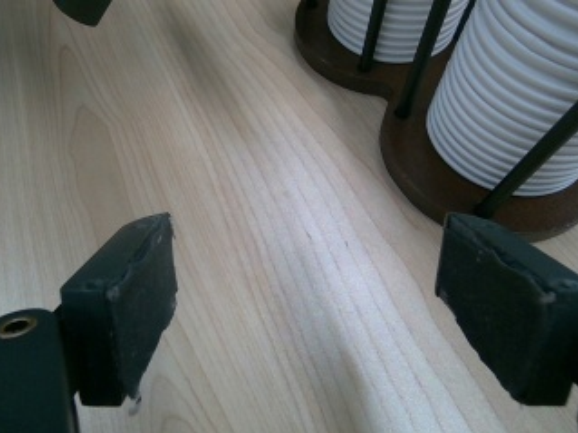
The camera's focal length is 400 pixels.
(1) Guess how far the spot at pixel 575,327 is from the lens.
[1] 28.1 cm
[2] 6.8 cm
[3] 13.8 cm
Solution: 2
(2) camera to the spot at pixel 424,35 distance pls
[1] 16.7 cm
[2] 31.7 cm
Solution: 1
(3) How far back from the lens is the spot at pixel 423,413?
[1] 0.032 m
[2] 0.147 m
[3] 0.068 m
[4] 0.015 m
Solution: 2
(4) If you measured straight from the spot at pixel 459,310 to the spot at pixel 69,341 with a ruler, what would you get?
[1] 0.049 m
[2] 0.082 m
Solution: 2
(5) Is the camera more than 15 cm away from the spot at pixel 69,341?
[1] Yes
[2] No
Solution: 2
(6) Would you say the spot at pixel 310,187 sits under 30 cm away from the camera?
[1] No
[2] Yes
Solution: 2
